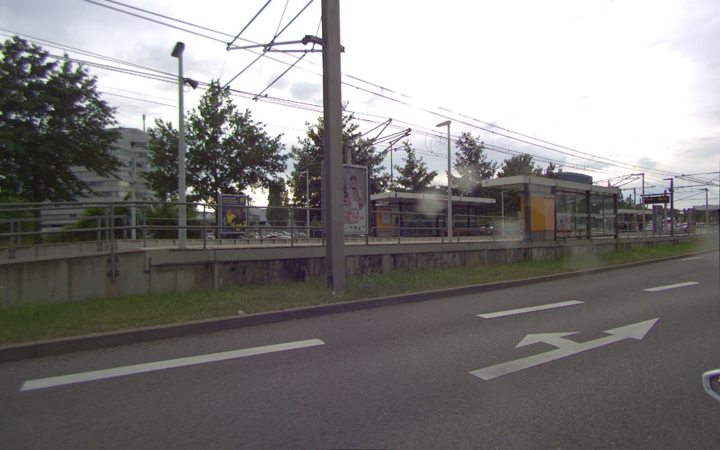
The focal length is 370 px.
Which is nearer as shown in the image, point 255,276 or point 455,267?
point 255,276

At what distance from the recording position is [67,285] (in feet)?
20.3

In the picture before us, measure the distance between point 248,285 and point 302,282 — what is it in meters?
1.17

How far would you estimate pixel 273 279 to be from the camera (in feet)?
27.6

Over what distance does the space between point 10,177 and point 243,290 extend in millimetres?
23134

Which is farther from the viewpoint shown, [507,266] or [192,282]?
[507,266]

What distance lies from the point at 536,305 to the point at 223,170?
102ft

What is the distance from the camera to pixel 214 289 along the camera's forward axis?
7031mm

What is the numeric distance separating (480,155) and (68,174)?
46.8 meters

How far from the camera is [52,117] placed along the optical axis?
2240 centimetres

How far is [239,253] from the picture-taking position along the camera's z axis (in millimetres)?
8137

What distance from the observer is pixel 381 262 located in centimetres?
1060

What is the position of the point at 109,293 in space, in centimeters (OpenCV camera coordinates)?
(-437, 109, 637)

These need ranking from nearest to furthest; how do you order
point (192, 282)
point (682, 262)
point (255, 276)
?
point (192, 282) → point (255, 276) → point (682, 262)

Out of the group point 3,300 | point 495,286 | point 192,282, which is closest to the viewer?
point 3,300

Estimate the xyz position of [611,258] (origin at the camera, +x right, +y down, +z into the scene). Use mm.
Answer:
(10536, 1268, 15635)

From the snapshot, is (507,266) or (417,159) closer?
(507,266)

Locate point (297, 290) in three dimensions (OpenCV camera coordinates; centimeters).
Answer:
(-126, 116, 714)

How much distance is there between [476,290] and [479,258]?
16.1ft

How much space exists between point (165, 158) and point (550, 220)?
28982 mm

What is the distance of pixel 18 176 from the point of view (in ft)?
67.6

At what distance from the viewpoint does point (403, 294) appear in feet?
24.6

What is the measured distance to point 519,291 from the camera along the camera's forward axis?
865 centimetres
